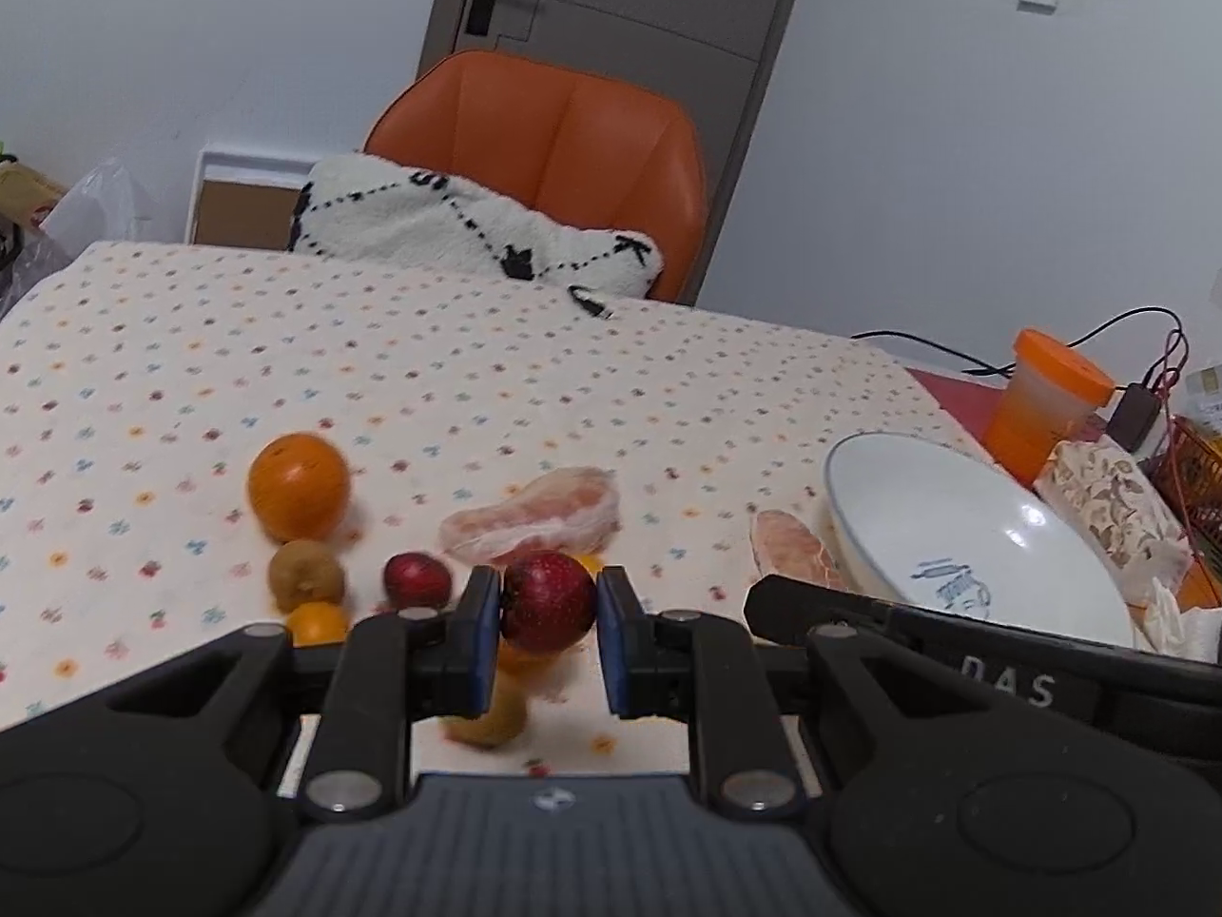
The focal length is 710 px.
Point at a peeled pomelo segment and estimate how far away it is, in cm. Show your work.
Location: (567, 508)
Endpoints: (439, 529), (618, 504)
Size in pixels = sqrt((618 - 439)**2 + (529 - 504)**2) = 181 px
True size ~ 7.7 cm
Depth = focal length * true size / size in pixels = 710 * 7.7 / 181 = 30.2 cm
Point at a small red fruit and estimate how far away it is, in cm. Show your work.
Location: (418, 580)
Endpoints: (383, 582), (452, 579)
Size in pixels = sqrt((452 - 383)**2 + (582 - 579)**2) = 69 px
True size ~ 2.3 cm
Depth = focal length * true size / size in pixels = 710 * 2.3 / 69 = 23.7 cm
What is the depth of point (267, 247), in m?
1.51
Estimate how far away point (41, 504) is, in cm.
22.5
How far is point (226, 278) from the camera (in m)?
0.43
